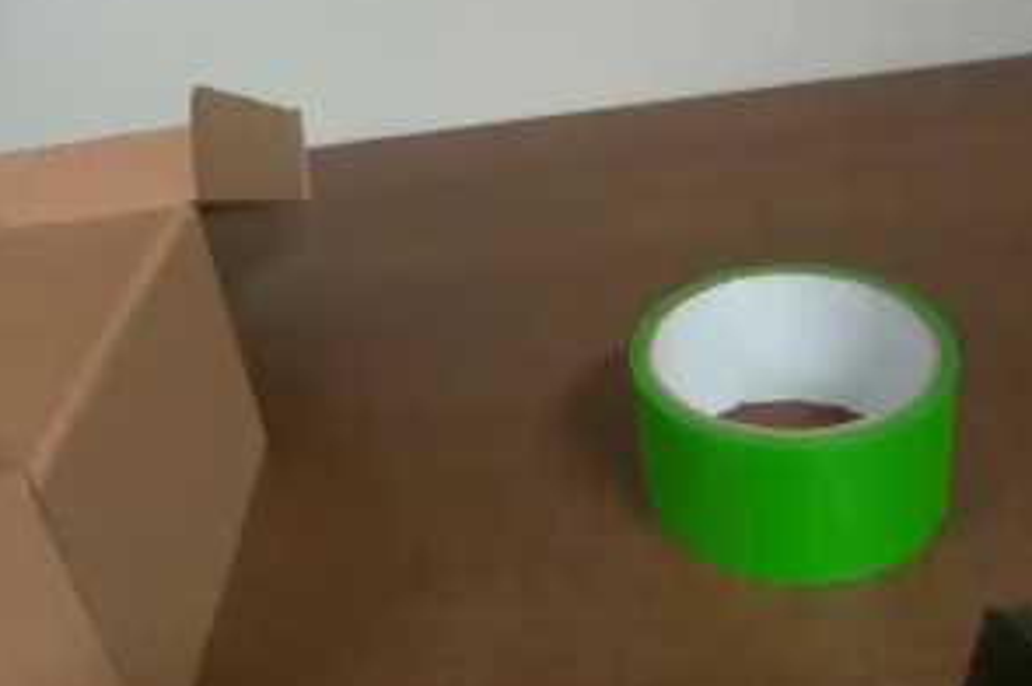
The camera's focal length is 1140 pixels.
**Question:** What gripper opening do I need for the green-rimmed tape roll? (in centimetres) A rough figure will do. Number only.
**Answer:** 8

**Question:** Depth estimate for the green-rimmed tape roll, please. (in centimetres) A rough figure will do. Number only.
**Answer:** 30

